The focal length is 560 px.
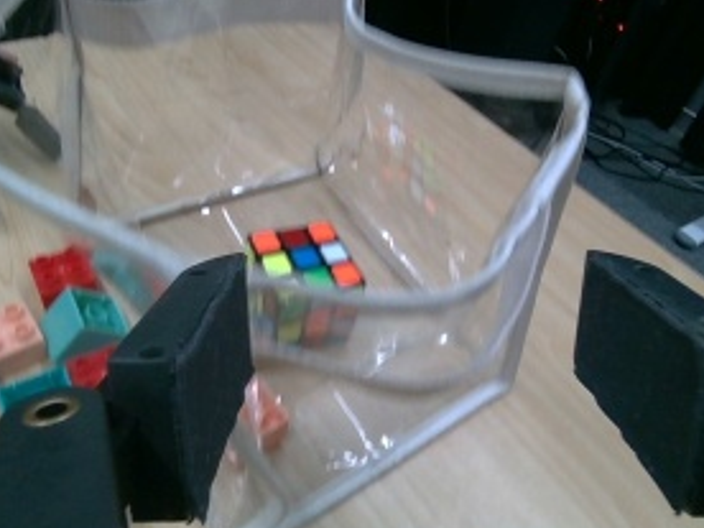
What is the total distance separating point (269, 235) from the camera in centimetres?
33.7

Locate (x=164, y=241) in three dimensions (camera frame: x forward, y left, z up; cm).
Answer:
(39.9, 13.3, 1.7)

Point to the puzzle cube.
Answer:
[304,271]

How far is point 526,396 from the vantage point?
358 millimetres

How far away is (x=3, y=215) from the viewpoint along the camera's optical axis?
0.39m

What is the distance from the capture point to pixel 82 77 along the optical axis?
0.29 metres

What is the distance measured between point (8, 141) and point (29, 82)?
0.09 meters

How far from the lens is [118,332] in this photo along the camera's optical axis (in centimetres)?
31.9

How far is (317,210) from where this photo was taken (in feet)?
1.48

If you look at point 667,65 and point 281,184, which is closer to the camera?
point 281,184

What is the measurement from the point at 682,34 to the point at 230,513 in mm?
2206

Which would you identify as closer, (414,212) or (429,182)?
(414,212)

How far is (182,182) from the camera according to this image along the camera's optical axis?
17.60 inches

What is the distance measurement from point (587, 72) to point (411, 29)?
2.210 feet

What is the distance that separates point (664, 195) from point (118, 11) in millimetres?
1869

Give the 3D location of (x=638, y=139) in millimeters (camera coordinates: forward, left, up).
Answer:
(1978, -1047, 456)

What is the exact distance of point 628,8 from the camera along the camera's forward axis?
1812 mm

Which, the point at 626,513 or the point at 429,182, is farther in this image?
the point at 429,182
